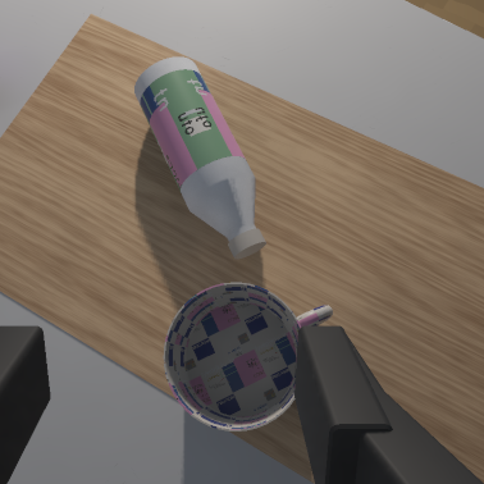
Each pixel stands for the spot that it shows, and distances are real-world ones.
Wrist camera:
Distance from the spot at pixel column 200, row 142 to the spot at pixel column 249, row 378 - 201 millimeters
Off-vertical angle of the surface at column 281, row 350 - 90 degrees
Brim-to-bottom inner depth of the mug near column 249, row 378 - 89 millimeters
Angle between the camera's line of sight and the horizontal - 75 degrees
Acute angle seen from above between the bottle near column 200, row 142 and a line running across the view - 65 degrees
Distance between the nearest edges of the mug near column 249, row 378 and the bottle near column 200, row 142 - 32 millimeters
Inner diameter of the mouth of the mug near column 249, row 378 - 95 millimeters
